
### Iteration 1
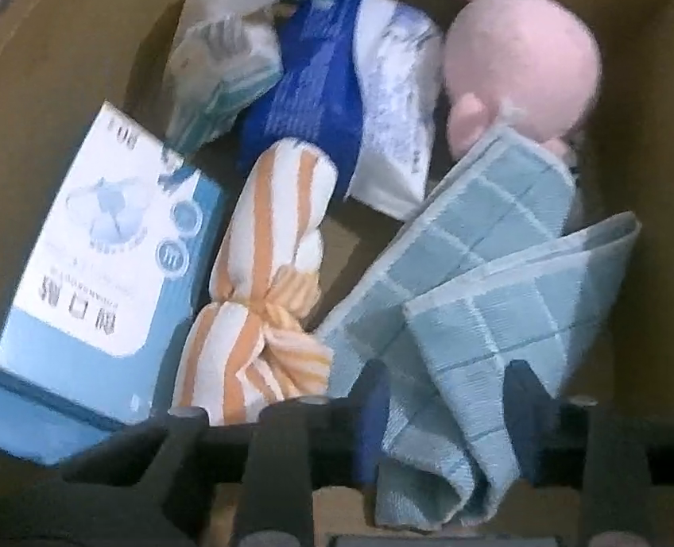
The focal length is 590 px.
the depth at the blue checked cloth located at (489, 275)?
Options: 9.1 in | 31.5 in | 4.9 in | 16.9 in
9.1 in
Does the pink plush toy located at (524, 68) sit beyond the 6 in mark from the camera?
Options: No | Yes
Yes
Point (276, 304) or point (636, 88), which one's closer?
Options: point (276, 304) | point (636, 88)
point (276, 304)
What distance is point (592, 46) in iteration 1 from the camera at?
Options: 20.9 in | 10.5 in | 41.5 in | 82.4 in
10.5 in
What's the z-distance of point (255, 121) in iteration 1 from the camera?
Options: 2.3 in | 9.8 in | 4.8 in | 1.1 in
9.8 in

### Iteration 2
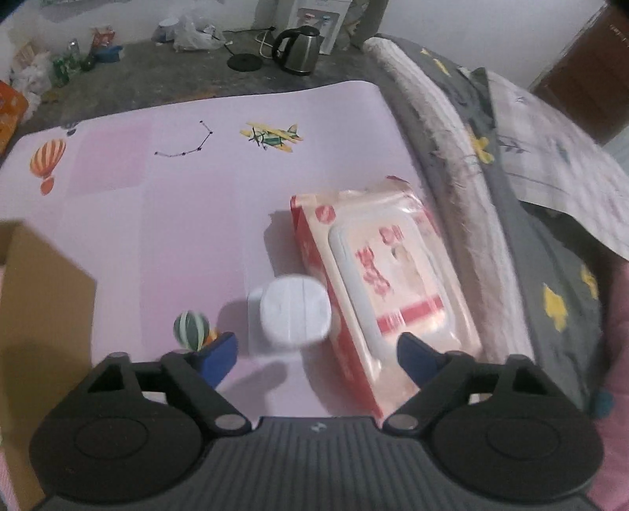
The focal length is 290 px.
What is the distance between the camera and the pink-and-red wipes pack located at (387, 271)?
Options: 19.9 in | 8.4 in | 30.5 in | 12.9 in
8.4 in

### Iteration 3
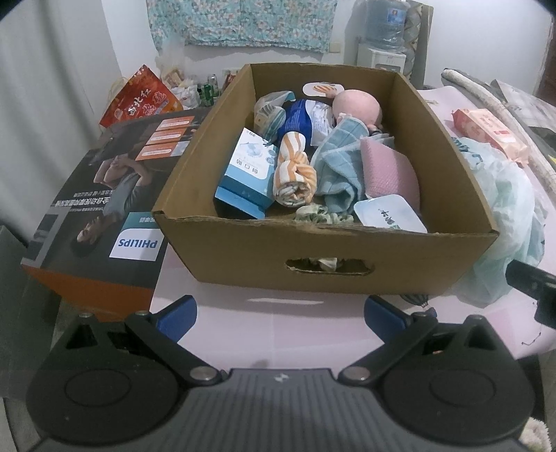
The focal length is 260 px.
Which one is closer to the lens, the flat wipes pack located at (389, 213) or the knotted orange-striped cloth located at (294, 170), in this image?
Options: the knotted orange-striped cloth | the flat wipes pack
the flat wipes pack
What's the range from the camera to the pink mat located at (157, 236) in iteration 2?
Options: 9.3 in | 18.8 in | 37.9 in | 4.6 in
9.3 in
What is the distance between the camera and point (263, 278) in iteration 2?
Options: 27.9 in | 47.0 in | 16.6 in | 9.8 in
9.8 in
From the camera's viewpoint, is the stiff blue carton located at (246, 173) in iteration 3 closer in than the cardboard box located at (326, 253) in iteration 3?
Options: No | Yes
No
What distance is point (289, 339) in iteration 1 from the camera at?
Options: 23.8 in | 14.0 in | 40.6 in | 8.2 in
8.2 in
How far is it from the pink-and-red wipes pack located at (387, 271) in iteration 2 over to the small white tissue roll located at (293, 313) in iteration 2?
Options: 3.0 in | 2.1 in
3.0 in
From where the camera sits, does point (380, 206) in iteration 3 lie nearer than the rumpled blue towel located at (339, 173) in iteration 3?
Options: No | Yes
Yes
